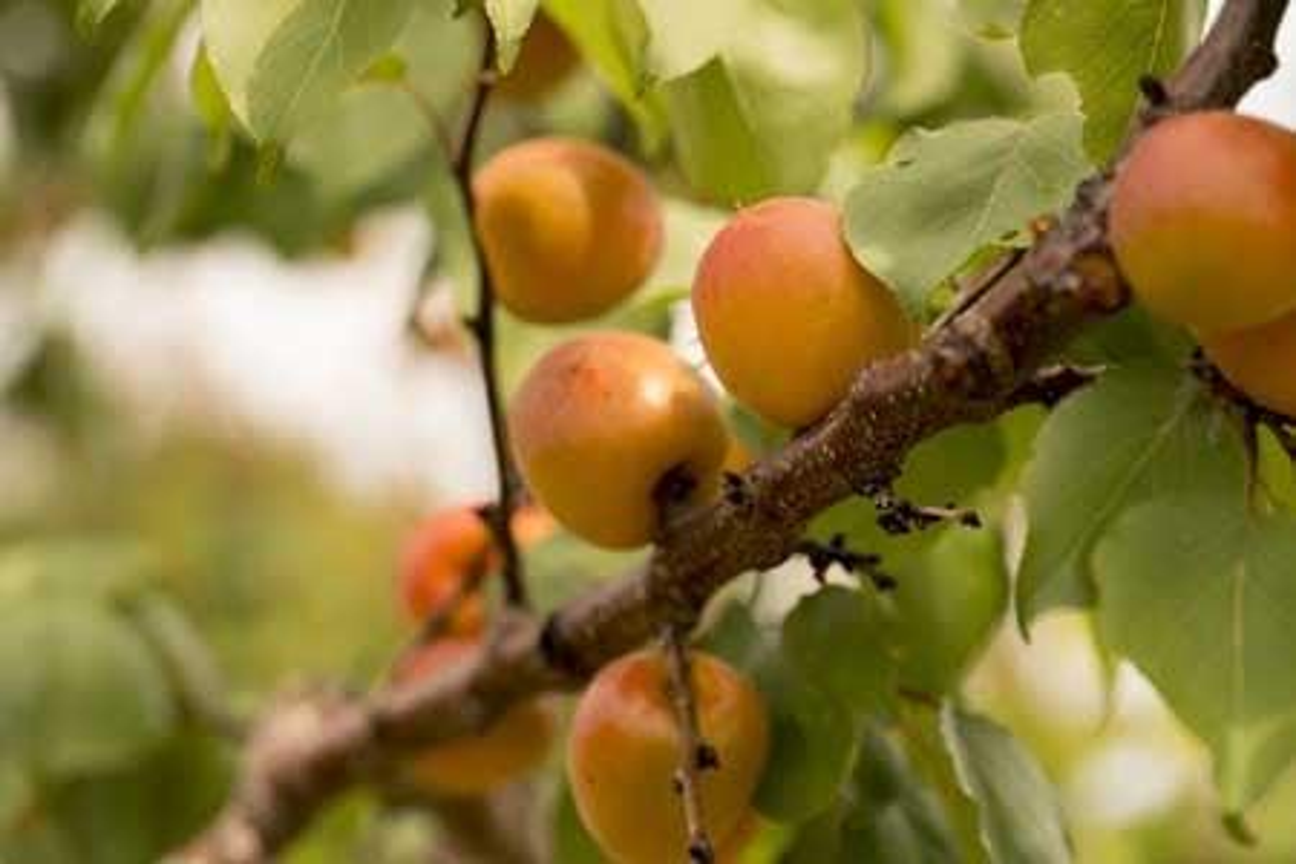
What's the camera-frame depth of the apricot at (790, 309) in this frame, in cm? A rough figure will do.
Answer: 81 centimetres from the camera.
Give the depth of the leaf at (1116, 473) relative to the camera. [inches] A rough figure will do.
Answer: Depth: 32 inches.
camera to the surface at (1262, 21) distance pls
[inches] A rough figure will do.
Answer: About 30 inches from the camera.
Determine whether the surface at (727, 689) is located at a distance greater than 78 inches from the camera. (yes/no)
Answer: No
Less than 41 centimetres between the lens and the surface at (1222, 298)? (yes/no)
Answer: No
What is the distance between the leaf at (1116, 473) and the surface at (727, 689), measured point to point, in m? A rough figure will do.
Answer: About 0.13 metres, straight-line.
